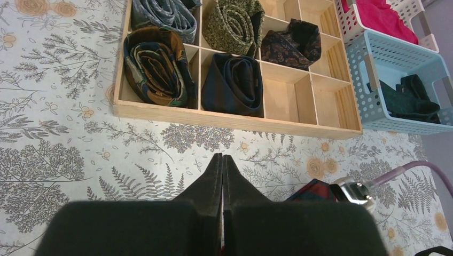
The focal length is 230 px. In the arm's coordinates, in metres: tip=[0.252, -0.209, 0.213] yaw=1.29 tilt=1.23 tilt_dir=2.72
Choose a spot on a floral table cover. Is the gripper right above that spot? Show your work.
Floral table cover: pixel (80, 154)
Going straight down, the gripper lands at: (173, 187)
Offset right in the picture ≈ -0.125 m
Offset up in the picture ≈ 0.038 m
Picture right, in the arm's axes = (cos(yaw), sin(yaw)) = (cos(1.29), sin(1.29)) = (0.277, 0.961)
Picture up, in the arm's axes = (-sin(yaw), cos(yaw)) = (-0.961, 0.277)
Move = offset right × picture right + offset up × picture up = -0.125 × (0.277, 0.961) + 0.038 × (-0.961, 0.277) = (-0.071, -0.110) m
New position = tip + move = (0.252, -0.209) + (-0.071, -0.110) = (0.181, -0.319) m
Distance to move = √((-0.071)² + (-0.110)²) = 0.131 m
Lined up (within 0.02 m)? 0.131 ≥ 0.02, so no
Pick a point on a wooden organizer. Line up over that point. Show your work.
Wooden organizer: pixel (310, 105)
Going straight down, the gripper lands at: (173, 187)
Offset right in the picture ≈ 0.235 m
Offset up in the picture ≈ 0.154 m
Picture right, in the arm's axes = (cos(yaw), sin(yaw)) = (cos(1.29), sin(1.29)) = (0.277, 0.961)
Picture up, in the arm's axes = (-sin(yaw), cos(yaw)) = (-0.961, 0.277)
Move = offset right × picture right + offset up × picture up = 0.235 × (0.277, 0.961) + 0.154 × (-0.961, 0.277) = (-0.083, 0.268) m
New position = tip + move = (0.252, -0.209) + (-0.083, 0.268) = (0.169, 0.059) m
Distance to move = √((-0.083)² + 0.268²) = 0.281 m
Already lined up (within 0.02 m)? 0.281 ≥ 0.02, so no
